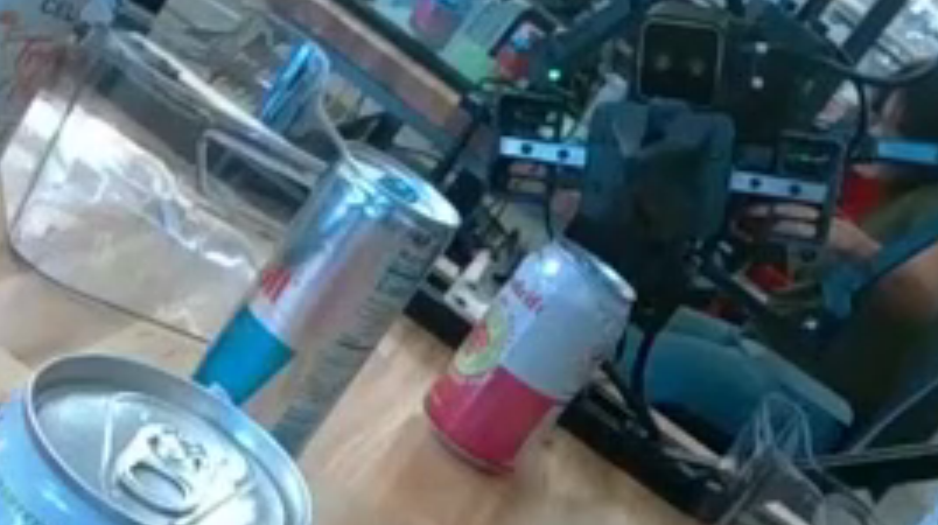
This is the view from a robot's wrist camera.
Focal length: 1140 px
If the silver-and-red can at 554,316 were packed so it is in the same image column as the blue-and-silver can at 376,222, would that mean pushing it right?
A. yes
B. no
B
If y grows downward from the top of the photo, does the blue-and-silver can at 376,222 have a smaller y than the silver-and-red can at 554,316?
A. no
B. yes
B
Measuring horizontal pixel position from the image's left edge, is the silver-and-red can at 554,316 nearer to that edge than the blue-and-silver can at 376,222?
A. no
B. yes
A
